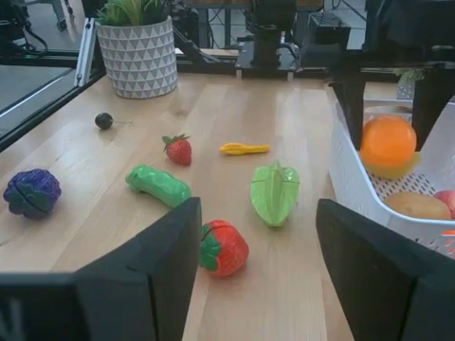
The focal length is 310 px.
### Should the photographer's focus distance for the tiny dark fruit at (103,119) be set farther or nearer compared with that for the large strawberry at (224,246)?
Farther

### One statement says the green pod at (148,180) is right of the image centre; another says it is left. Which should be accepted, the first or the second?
The second

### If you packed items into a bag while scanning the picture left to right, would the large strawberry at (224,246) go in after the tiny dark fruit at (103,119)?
Yes

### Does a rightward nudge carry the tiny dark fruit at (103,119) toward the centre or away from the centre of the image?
Toward the centre

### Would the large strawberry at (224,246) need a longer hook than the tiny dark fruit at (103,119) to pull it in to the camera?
No

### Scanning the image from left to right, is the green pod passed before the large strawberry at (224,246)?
Yes

